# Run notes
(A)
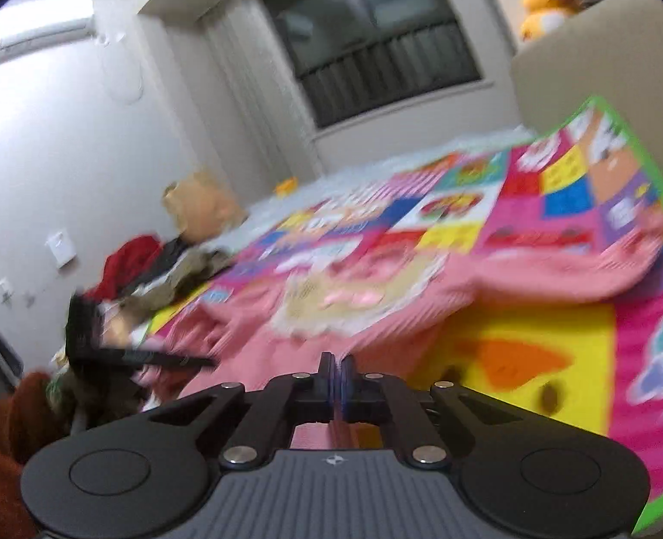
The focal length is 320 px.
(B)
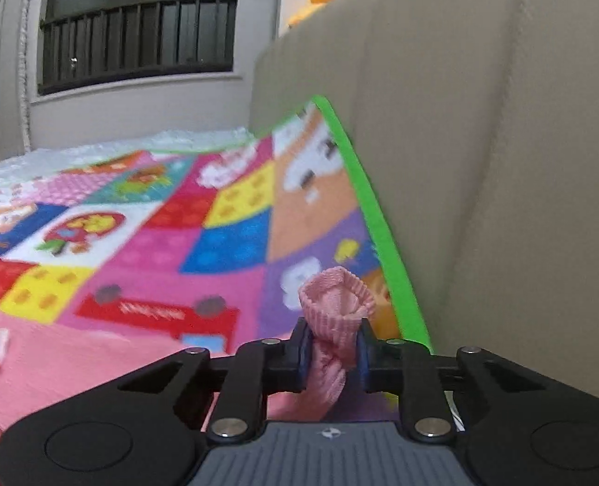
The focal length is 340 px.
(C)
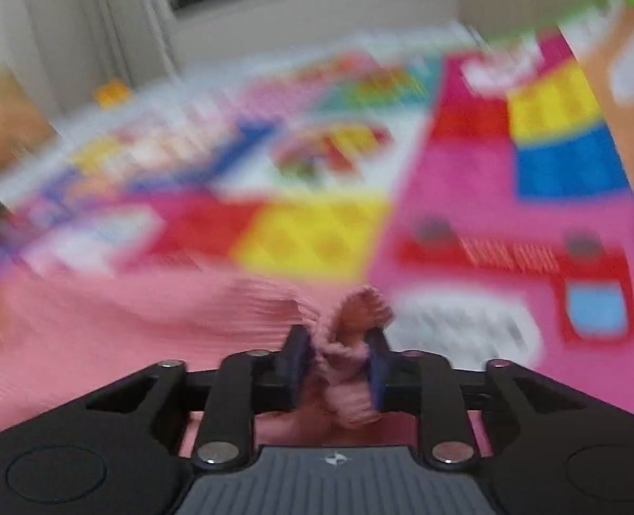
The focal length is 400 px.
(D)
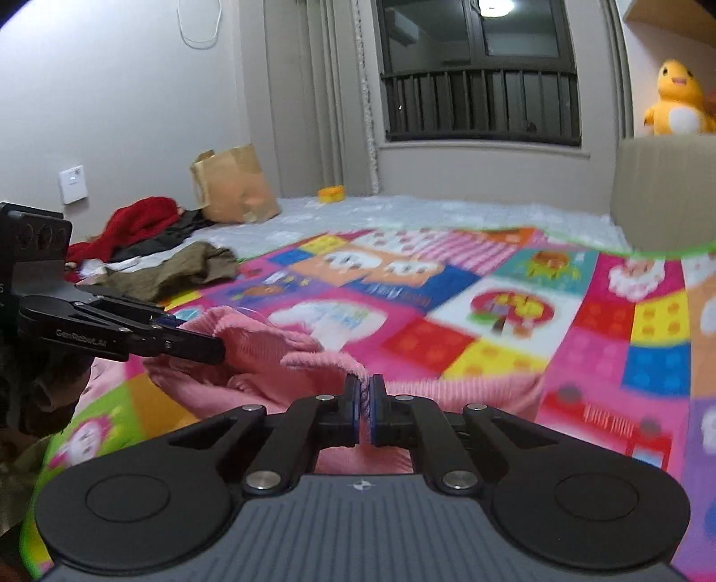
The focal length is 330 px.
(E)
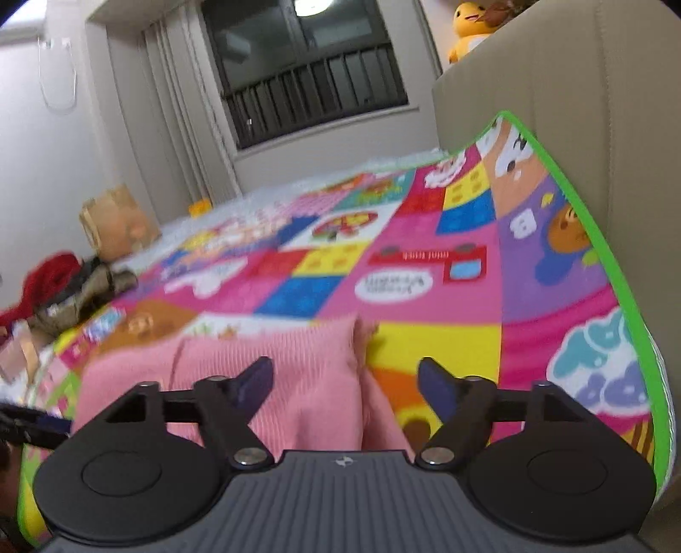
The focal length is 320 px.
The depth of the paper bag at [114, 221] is 3.5 feet.
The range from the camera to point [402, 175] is 2.5 feet.
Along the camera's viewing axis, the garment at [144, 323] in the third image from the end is 0.6 feet out.
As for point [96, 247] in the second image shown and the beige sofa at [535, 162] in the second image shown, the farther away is point [96, 247] in the second image shown.
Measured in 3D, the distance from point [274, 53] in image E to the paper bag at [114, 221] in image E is 5.8 feet.
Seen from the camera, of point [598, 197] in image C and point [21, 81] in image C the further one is point [21, 81] in image C.
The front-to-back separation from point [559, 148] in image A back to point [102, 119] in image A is 3.1 feet.
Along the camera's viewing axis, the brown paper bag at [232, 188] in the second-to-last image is 3.9 feet out.
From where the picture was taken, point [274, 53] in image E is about 6.2 feet away.
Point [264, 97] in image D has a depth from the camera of 6.0 feet.
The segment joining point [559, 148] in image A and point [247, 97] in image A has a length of 8.1 feet.
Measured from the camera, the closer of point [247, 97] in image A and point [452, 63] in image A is point [452, 63] in image A.
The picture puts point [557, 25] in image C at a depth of 1.1 feet.
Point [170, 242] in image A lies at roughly 4.7 feet from the camera.
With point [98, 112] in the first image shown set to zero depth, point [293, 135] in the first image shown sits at 3.3 feet.
